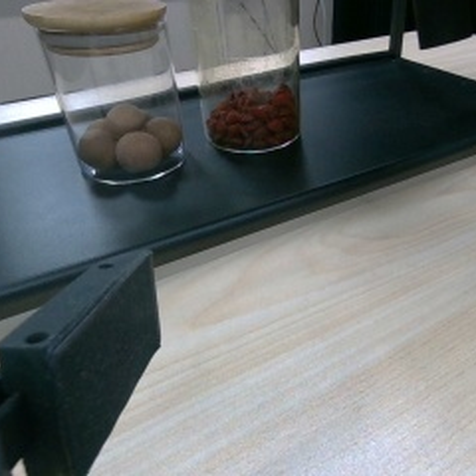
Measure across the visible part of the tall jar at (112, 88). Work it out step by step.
Physical span ≈ 5.9 cm
Edges: (56, 97), (172, 80)
Span in pixels = sqrt((172 - 56)^2 + (97 - 80)^2) = 117 px
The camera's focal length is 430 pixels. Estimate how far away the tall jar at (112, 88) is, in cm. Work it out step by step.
Distance = focal length * physical span / span in pixels = 430 * 5.9 / 117 = 21.7 cm
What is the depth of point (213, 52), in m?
0.24
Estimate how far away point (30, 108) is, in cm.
38.2
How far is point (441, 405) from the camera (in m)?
0.14
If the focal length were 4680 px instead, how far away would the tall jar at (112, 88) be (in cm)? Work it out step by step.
Distance = focal length * physical span / span in pixels = 4680 * 5.9 / 117 = 236.0 cm
